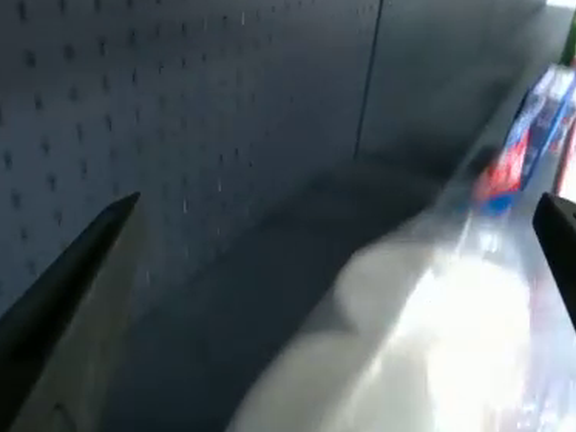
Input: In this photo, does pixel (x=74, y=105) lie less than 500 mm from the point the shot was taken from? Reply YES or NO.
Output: YES
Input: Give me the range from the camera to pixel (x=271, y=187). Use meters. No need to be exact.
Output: around 0.56 m
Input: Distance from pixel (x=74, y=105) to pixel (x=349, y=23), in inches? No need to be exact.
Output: around 16 in
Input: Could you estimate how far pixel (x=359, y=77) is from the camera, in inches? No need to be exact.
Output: around 28 in
